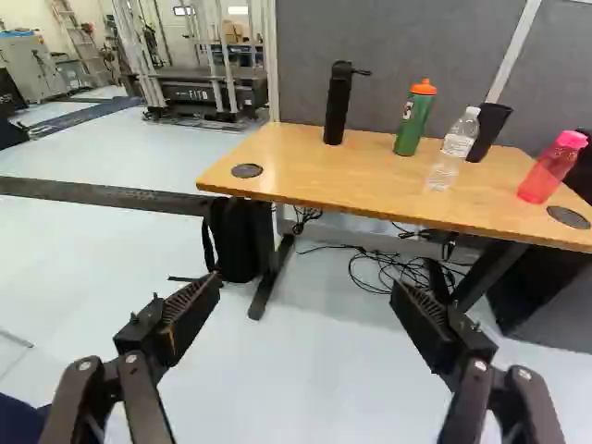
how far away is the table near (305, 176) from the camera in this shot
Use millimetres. Depth: 691 mm.
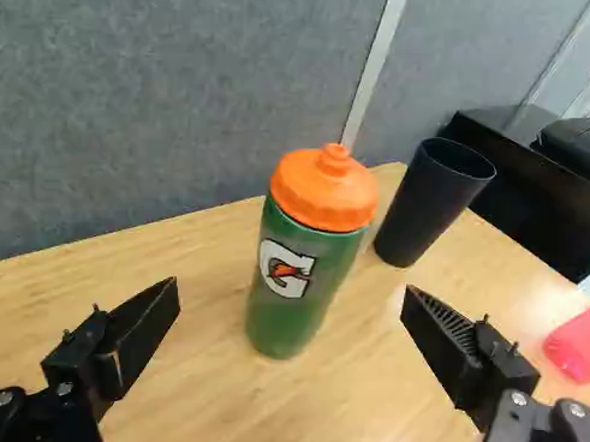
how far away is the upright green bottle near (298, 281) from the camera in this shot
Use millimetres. Depth: 200 mm.
